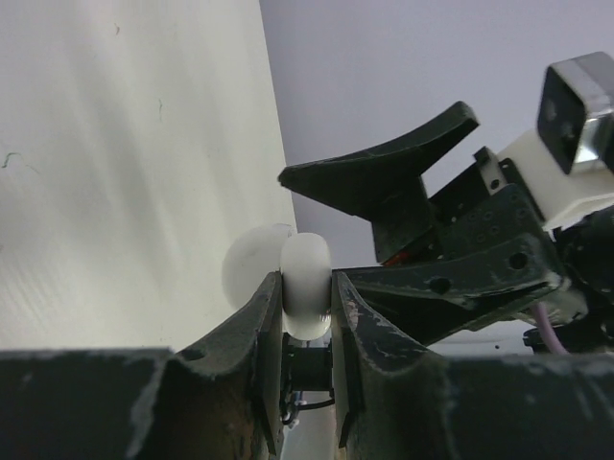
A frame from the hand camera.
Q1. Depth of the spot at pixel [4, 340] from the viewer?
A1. About 0.154m.

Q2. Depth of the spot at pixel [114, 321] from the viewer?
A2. About 0.218m.

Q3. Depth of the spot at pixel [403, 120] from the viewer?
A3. About 0.674m.

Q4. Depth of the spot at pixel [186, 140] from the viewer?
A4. About 0.318m.

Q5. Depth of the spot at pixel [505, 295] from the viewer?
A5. About 0.160m.

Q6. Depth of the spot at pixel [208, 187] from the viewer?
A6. About 0.355m.

